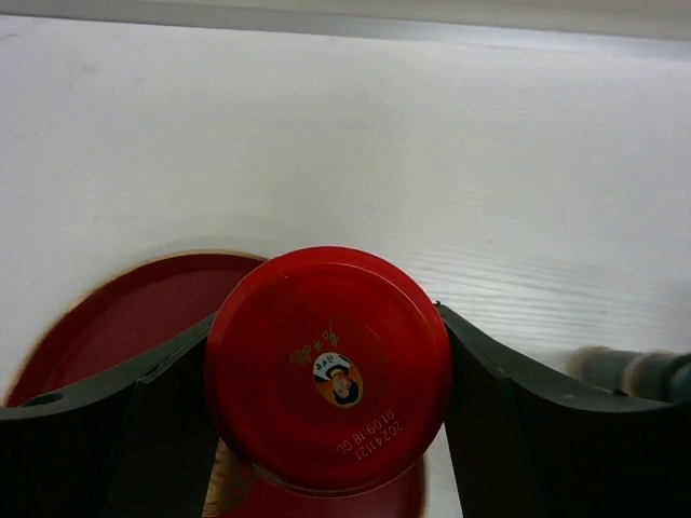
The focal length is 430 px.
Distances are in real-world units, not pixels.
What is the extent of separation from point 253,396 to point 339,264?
4.0cm

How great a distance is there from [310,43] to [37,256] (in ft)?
0.944

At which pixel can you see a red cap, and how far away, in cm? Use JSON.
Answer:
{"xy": [327, 367], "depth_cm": 10.9}

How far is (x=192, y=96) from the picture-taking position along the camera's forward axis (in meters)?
0.359

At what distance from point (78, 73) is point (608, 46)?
0.452 meters

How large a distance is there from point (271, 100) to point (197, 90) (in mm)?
67

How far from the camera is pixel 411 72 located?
1.145 ft

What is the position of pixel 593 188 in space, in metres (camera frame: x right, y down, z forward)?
(0.187, -0.057, 0.321)

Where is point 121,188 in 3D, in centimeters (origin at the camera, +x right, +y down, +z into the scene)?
(-18.7, -6.2, 34.9)

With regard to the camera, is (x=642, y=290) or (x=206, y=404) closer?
(x=206, y=404)

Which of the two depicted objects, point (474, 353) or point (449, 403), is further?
point (449, 403)

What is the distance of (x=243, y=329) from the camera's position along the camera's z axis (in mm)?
109

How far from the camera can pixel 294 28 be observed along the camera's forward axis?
36.4 centimetres

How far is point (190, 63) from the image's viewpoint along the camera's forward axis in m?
0.365

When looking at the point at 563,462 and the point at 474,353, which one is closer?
the point at 563,462

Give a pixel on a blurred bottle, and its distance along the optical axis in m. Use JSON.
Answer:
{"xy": [636, 372], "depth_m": 0.223}

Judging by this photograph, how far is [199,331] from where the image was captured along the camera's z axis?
119 mm

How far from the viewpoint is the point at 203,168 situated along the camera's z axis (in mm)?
346

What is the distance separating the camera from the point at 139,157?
0.353 meters
